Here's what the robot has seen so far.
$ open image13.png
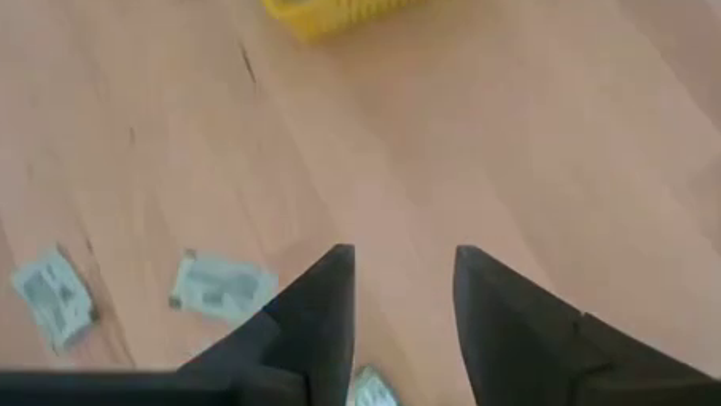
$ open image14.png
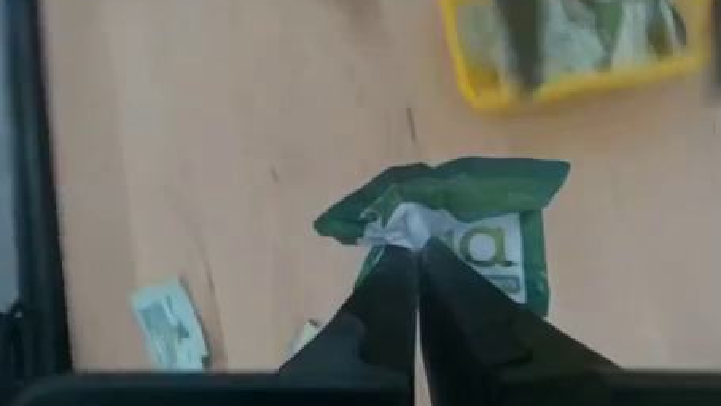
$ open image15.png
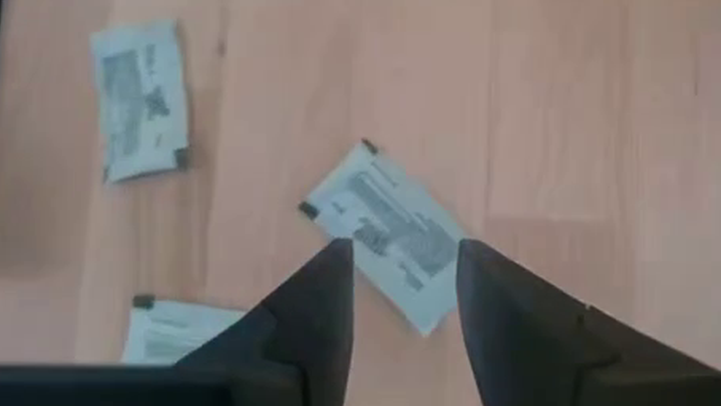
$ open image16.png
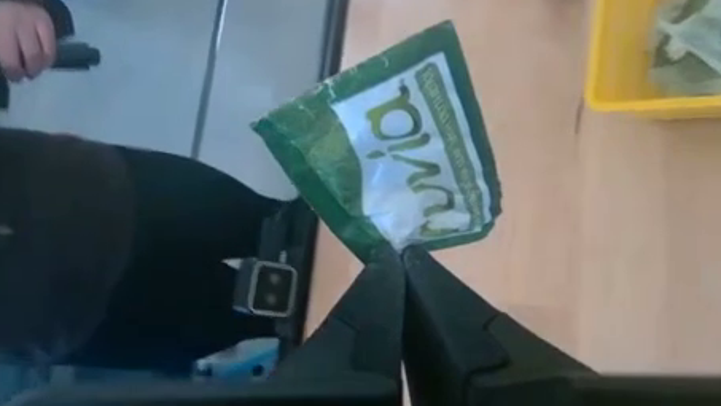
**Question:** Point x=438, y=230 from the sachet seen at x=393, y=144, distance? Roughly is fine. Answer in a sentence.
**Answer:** The Euclidean distance from point x=438, y=230 to the sachet seen at x=393, y=144 measures 2 centimeters.

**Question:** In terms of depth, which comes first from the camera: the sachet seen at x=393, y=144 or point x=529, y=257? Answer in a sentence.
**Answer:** When the sachet seen at x=393, y=144 and point x=529, y=257 are compared by distance to the camera, the closer is the sachet seen at x=393, y=144.

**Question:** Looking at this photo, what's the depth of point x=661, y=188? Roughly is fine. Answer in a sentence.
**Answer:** The photo places point x=661, y=188 at a depth of 30 centimeters.

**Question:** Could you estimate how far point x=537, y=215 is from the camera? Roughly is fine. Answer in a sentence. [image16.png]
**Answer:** The distance from the camera to point x=537, y=215 is 34 centimeters.

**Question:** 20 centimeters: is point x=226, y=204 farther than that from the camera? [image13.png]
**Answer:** Yes.

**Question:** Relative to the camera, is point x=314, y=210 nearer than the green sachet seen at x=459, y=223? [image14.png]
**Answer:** No.

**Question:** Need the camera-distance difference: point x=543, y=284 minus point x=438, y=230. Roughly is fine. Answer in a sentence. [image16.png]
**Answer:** Depth-wise, point x=543, y=284 exceeds point x=438, y=230 by 23 centimeters.

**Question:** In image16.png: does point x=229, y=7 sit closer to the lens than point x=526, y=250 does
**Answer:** No.

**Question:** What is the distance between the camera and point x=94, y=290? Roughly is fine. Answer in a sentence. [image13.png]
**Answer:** The depth at point x=94, y=290 is 31 centimeters.

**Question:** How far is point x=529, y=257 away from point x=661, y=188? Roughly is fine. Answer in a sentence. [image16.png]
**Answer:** Point x=529, y=257 and point x=661, y=188 sit about 9 centimeters from each other.

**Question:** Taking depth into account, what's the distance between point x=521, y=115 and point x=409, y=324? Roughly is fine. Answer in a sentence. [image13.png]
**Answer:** The 3D distance between point x=521, y=115 and point x=409, y=324 comes to 15 centimeters.

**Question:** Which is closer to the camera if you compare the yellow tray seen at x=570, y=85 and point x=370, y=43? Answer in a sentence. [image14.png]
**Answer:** Between the yellow tray seen at x=570, y=85 and point x=370, y=43, the one that comes first in depth is the yellow tray seen at x=570, y=85.

